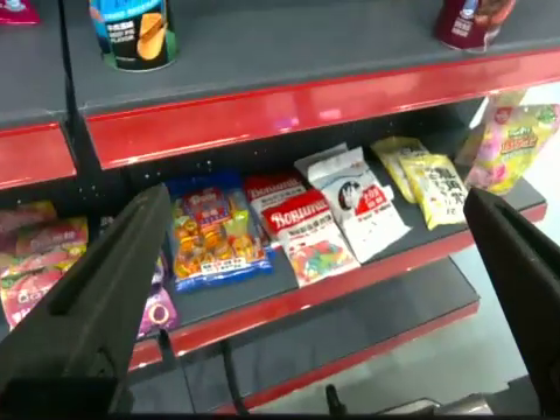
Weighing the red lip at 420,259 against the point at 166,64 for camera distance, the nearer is the point at 166,64.
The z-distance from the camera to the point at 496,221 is 10.7 cm.
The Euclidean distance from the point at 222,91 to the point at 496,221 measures 25.2 cm.
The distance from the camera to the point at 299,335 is 101.7 cm.
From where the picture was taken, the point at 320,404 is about 104.9 cm away.
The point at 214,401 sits 88.9 cm from the camera.
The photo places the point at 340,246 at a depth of 70.0 cm.
